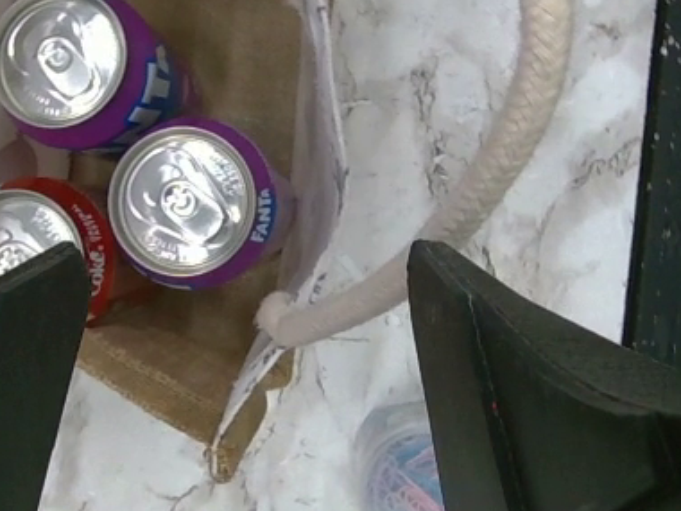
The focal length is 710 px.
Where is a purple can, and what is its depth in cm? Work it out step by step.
Pixel: (81, 72)
Edge pixels: (13, 116), (144, 23)
Size in the image = sqrt((144 - 13)^2 + (116 - 23)^2) = 161 px
Actual size ≈ 6.1 cm
Distance = focal length * actual size / size in the image = 710 * 6.1 / 161 = 26.9 cm
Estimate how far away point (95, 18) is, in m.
0.263
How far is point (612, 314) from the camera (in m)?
0.345
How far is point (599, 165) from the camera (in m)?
0.350
